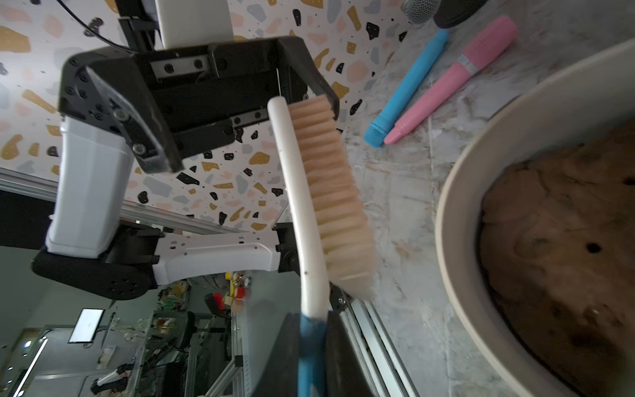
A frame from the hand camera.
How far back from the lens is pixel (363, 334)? That's 15.4 inches.
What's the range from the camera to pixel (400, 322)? That's 13.7 inches.
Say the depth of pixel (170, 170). Around 4.8 inches.
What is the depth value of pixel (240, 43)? Roughly 6.3 inches.
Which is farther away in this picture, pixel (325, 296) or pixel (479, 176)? I'd go with pixel (479, 176).
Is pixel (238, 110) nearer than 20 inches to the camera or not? Yes
